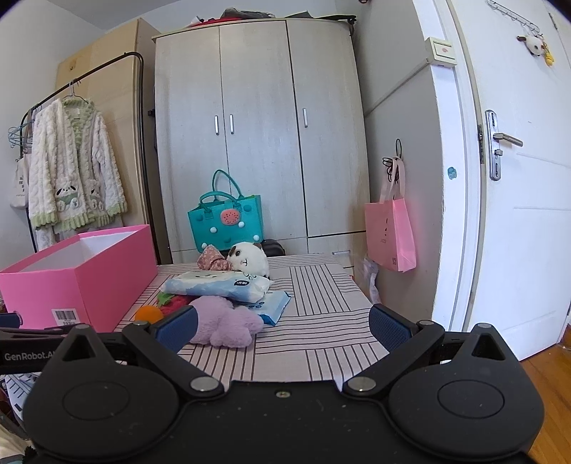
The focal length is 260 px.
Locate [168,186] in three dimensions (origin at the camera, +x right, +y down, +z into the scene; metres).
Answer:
(-0.561, -0.301, 1.210)

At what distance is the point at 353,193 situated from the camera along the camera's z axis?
51.49 inches

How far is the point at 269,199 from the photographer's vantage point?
1.28 meters

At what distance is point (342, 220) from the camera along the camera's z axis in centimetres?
134.0

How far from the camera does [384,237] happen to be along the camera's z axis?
101.2 centimetres

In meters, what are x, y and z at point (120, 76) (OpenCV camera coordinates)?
(-0.955, -1.009, 1.107)

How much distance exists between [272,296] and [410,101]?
2.772ft

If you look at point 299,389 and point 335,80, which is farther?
point 335,80

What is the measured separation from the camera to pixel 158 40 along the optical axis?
3.245 ft

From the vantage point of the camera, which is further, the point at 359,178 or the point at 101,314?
the point at 359,178

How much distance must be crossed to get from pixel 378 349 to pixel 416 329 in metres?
0.20

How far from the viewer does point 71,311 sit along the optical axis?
0.25 meters

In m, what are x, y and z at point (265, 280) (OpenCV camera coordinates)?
(-0.026, 0.049, 0.403)

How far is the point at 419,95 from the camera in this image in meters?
0.69

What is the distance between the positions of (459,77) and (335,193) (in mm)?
833

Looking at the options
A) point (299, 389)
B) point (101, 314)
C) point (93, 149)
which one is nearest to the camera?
point (299, 389)

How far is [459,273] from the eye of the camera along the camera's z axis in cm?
72.5

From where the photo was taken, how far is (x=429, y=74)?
0.59 metres

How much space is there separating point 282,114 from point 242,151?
0.880 ft

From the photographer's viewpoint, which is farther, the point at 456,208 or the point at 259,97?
the point at 259,97

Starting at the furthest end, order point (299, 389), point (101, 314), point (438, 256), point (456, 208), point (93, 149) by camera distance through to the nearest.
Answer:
point (93, 149) > point (438, 256) > point (456, 208) > point (101, 314) > point (299, 389)

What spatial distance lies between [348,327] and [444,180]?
0.60 m

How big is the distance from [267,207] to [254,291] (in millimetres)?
990
